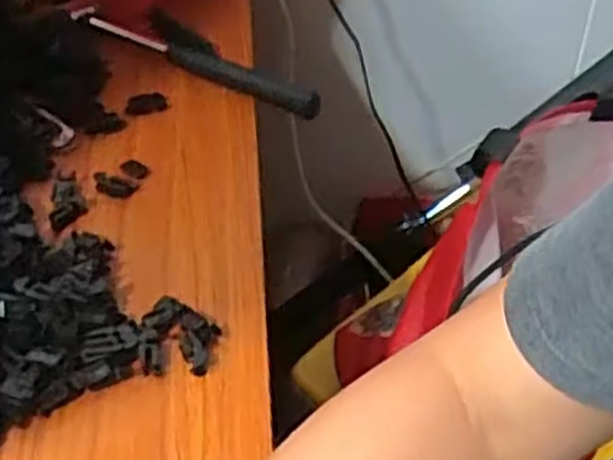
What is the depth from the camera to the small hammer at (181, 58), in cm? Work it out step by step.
Opposite edges: (70, 13), (319, 110)
Actual size across the view ≈ 21.6 cm
Size in pixels = √((319 − 70)² + (110 − 13)²) = 267 px
Focal length ≈ 860 px
Depth = focal length × actual size ÷ size in pixels = 860 × 21.6 ÷ 267 = 69.6 cm
